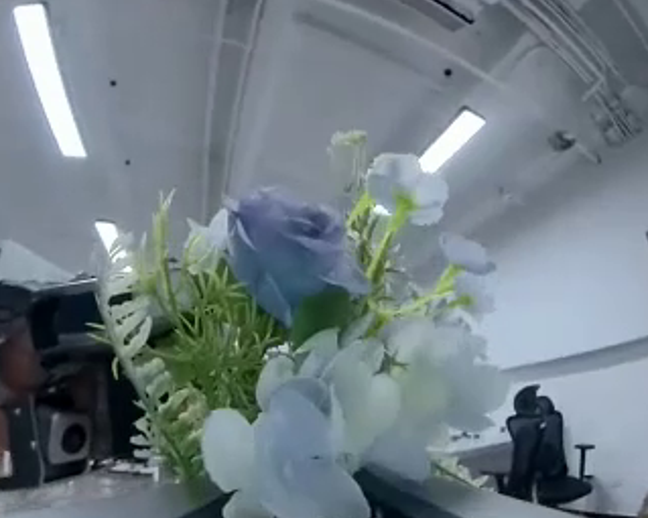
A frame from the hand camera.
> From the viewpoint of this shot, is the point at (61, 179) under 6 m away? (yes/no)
Yes
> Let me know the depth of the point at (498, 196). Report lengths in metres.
2.71
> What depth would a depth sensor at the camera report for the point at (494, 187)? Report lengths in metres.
2.77
